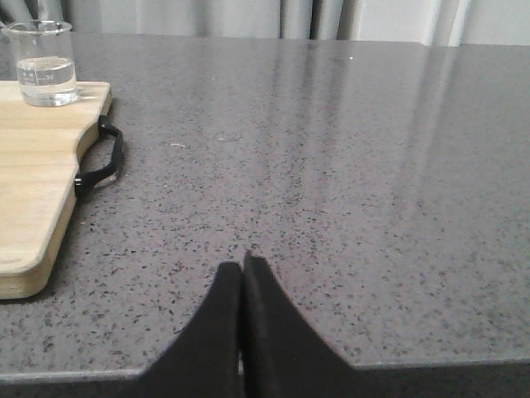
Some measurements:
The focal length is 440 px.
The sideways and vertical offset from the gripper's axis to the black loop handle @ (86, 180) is 9.7 cm left and 3.1 cm down.
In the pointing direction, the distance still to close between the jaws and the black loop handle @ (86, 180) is 15.8 cm.
